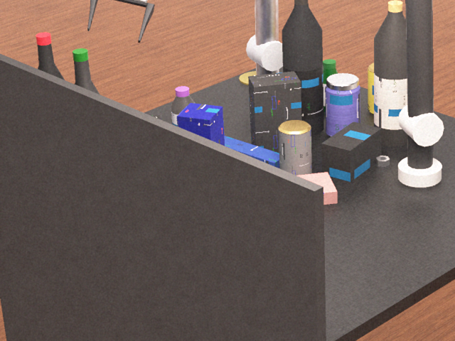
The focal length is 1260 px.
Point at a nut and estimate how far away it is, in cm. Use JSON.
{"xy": [382, 161], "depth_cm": 263.6}
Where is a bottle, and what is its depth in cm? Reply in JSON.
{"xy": [390, 75], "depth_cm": 265.7}
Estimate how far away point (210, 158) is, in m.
2.077
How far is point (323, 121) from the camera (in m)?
2.814
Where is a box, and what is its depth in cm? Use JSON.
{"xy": [272, 106], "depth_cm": 267.2}
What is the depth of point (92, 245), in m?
2.456
